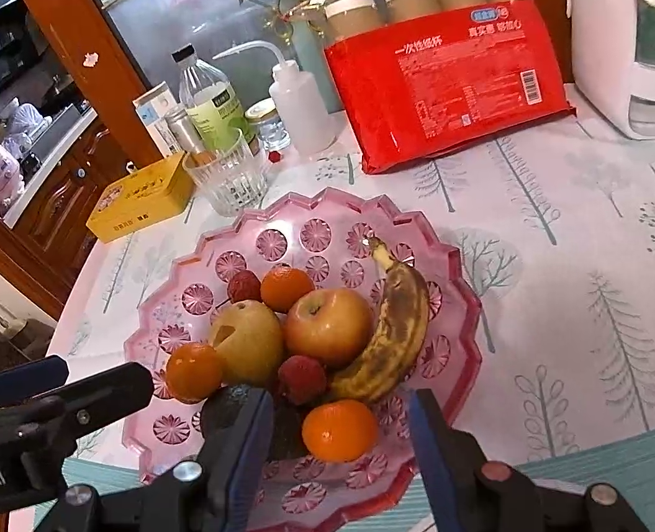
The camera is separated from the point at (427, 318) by 23.8 centimeters.
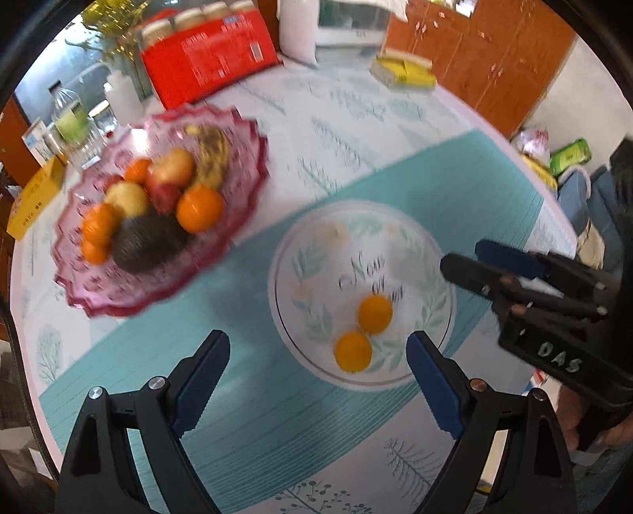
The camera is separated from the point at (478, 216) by 29.5 centimeters.
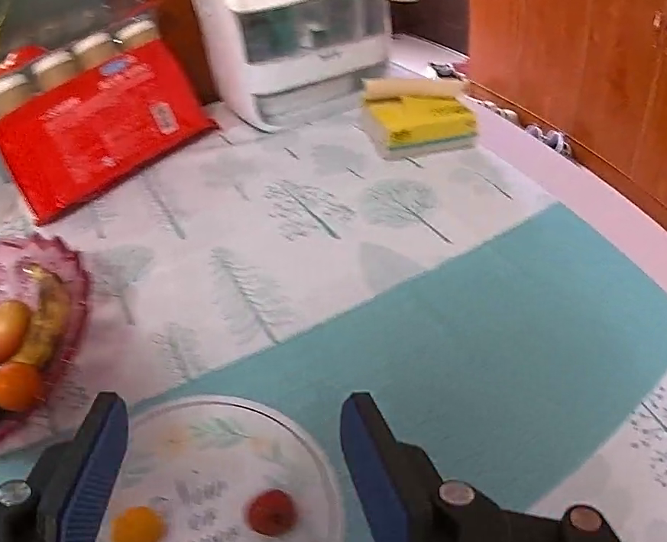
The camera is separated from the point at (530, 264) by 44.9 centimeters.
